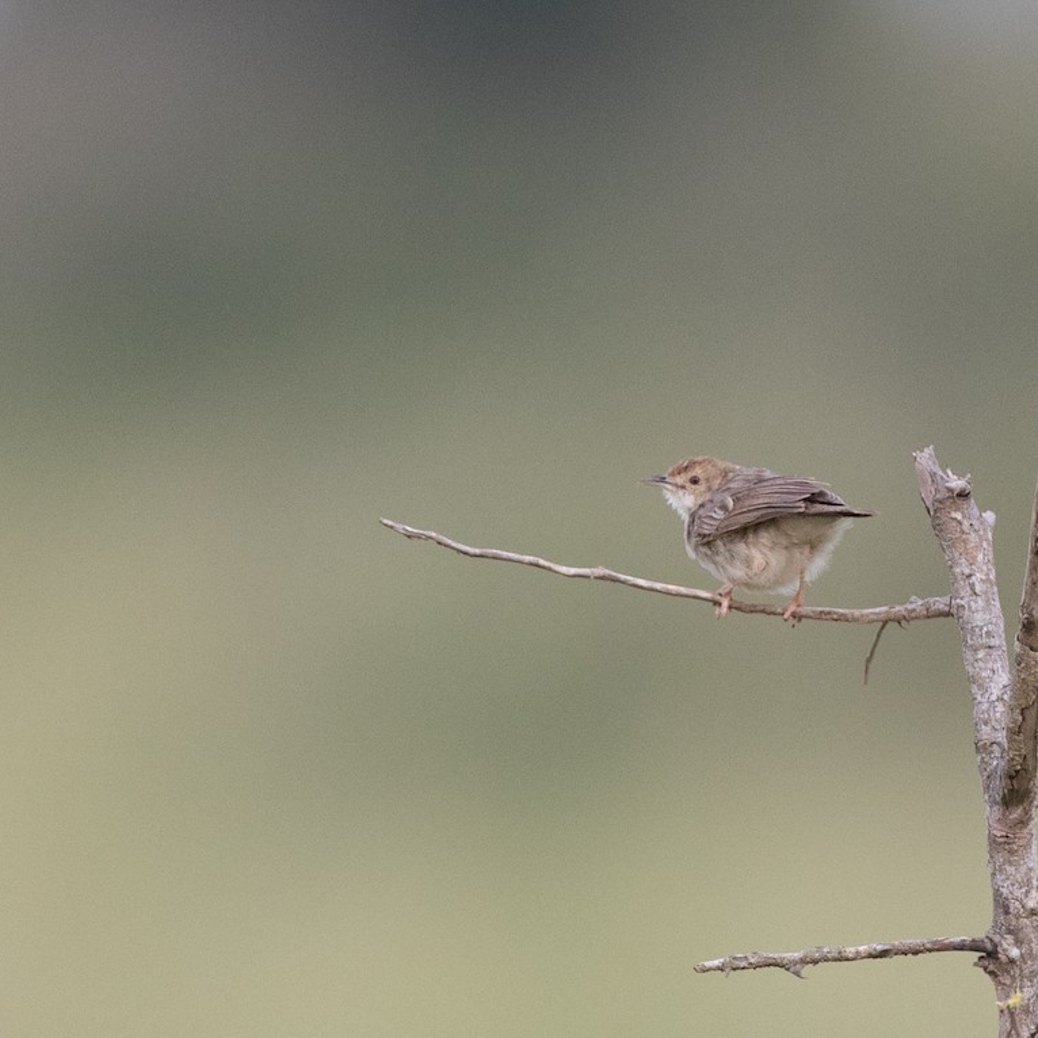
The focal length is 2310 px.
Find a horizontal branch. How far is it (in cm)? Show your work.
Position in the image: (691, 592)
Edge pixels: (378, 519), (950, 613)
Span in the image = sqrt((950 - 378)^2 + (613 - 519)^2) = 580 px
Physical span ≈ 19.0 cm
Depth = focal length * physical span / span in the image = 2310 * 19.0 / 580 = 75.7 cm
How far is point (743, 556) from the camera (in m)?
1.122
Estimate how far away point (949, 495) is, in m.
0.749
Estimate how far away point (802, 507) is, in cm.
106.6
